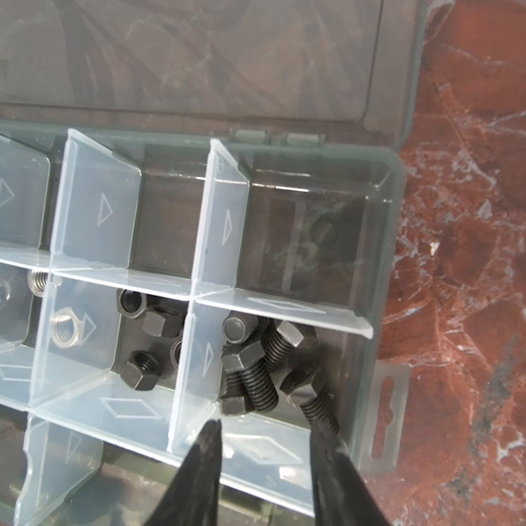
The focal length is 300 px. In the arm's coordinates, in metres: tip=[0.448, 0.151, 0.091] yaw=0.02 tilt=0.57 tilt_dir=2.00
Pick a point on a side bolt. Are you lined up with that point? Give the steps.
Side bolt: at (242, 360)
Going straight down, the gripper lands at: (292, 366)
Error right in the image ~ -0.022 m
Error up in the image ~ 0.007 m
Image right, in the arm's axes = (cos(yaw), sin(yaw)) = (cos(0.02), sin(0.02)) = (1.000, 0.020)
Image up, in the arm's axes = (-sin(yaw), cos(yaw)) = (-0.020, 1.000)
Move = error right * image right + error up * image up = -0.022 * (1.000, 0.020) + 0.007 * (-0.020, 1.000) = (-0.022, 0.007) m
Goal = tip + move = (0.448, 0.151) + (-0.022, 0.007) = (0.426, 0.158) m
Distance to move = sqrt((-0.022)**2 + 0.007**2) = 0.023 m
Lined up (within 0.02 m)? 0.023 >= 0.02, so no
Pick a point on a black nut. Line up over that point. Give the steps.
Black nut: at (143, 369)
Going straight down, the gripper lands at: (292, 366)
Error right in the image ~ -0.083 m
Error up in the image ~ -0.002 m
Image right, in the arm's axes = (cos(yaw), sin(yaw)) = (cos(0.02), sin(0.02)) = (1.000, 0.020)
Image up, in the arm's axes = (-sin(yaw), cos(yaw)) = (-0.020, 1.000)
Move = error right * image right + error up * image up = -0.083 * (1.000, 0.020) + (-0.002) * (-0.020, 1.000) = (-0.083, -0.004) m
Goal = tip + move = (0.448, 0.151) + (-0.083, -0.004) = (0.365, 0.147) m
Distance to move = sqrt((-0.083)**2 + (-0.004)**2) = 0.083 m
Already lined up (within 0.02 m)? 0.083 >= 0.02, so no
